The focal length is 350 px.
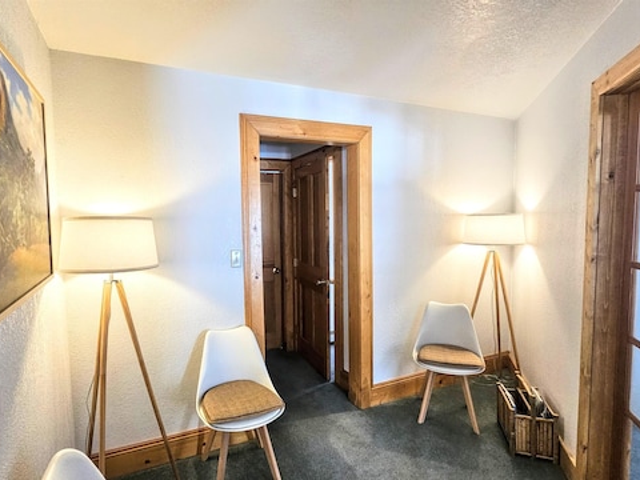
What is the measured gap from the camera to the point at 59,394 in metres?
1.46

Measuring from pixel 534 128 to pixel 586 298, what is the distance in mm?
1382

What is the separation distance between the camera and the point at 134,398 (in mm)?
1866

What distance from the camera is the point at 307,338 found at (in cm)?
348

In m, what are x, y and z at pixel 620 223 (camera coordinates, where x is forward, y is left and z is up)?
(1.88, -1.45, 0.08)

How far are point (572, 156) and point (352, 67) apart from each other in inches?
54.2

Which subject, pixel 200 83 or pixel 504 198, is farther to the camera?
pixel 504 198

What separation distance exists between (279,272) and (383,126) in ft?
6.13

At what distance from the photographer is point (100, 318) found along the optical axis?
1.63 metres

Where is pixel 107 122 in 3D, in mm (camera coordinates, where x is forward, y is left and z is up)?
(1732, 1139, 630)

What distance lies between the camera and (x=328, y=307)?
9.85 ft

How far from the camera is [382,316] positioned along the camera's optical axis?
2.71 m

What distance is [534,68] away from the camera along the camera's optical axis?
2.37 m

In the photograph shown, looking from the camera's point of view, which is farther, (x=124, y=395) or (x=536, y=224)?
(x=536, y=224)

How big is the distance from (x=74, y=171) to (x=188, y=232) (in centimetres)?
67

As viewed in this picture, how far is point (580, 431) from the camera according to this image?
6.48ft

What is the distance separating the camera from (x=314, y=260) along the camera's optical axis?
3.19 m

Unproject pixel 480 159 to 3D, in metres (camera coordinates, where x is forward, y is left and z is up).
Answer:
(3.04, -1.30, 0.67)

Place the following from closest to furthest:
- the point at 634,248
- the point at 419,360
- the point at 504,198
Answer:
the point at 634,248 → the point at 419,360 → the point at 504,198

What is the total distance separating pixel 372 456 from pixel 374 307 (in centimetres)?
96

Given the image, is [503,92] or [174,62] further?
[503,92]

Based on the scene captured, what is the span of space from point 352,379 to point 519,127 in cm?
246

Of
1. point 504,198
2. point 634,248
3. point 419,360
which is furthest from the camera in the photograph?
point 504,198
